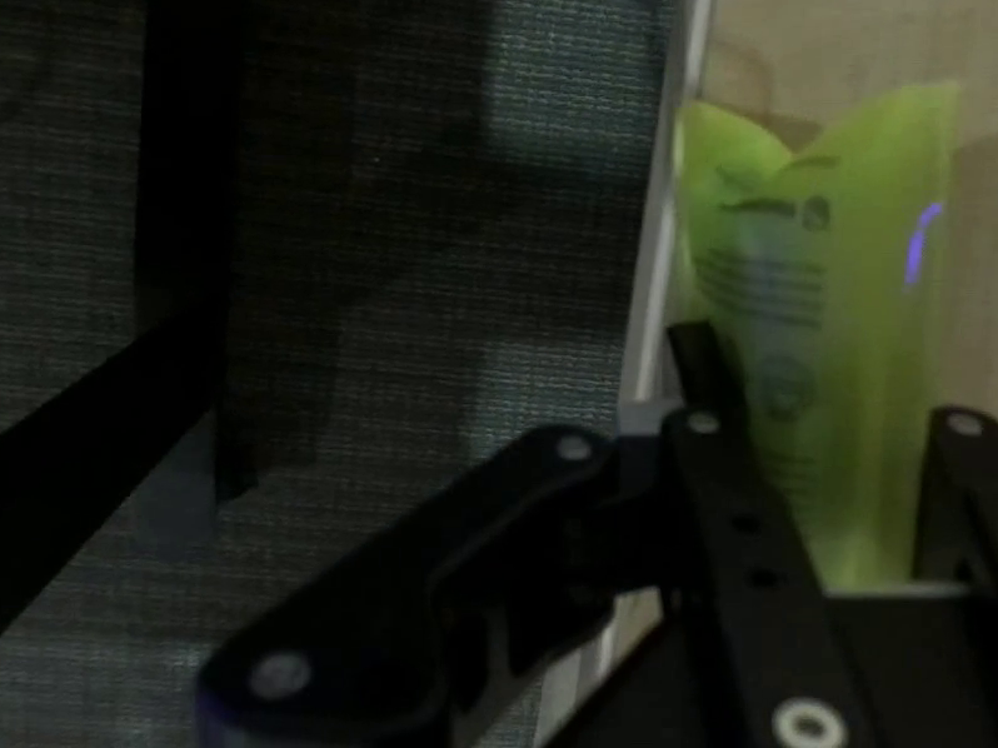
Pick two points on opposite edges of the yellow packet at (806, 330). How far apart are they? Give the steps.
Actual size ≈ 3.3 cm
Endpoints: (711, 324), (935, 340)
Size in pixels = √((935 − 711)² + (340 − 324)²) = 225 px
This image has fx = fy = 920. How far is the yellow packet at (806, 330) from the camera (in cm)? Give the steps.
Depth = focal length × actual size ÷ size in pixels = 920 × 3.3 ÷ 225 = 13.5 cm
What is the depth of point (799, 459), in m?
0.133
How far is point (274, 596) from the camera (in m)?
1.025
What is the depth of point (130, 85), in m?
0.904
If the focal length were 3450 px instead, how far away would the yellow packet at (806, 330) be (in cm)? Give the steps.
Depth = focal length × actual size ÷ size in pixels = 3450 × 3.3 ÷ 225 = 50.6 cm
